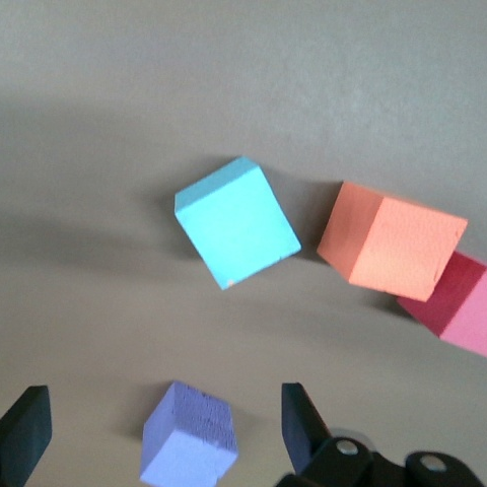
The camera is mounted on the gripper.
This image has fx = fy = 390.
(1) If this photo were flipped horizontally, left to right, would the red-pink foam cube at (469,311) be on the right or left side of the orange block at (390,244)?
Solution: Left.
(2) If a pointer landed on the red-pink foam cube at (469,311) when it was meant for the orange block at (390,244), which direction would correct it, right or left?
Solution: Left.
(3) If fog creeps into the image from the top edge, which of the red-pink foam cube at (469,311) or the light blue block at (229,213) is swallowed first?
Solution: The light blue block.
(4) Compared with the red-pink foam cube at (469,311), does the light blue block at (229,213) have more room between it and the photo's top edge?
Solution: No.
